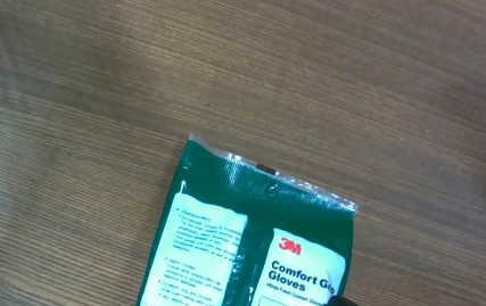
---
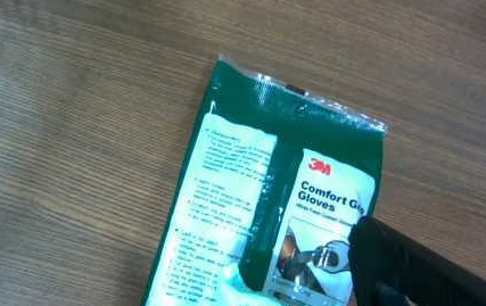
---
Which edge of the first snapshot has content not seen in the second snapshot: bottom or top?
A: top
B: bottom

A: top

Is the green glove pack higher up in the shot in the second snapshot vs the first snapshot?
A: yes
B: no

A: yes

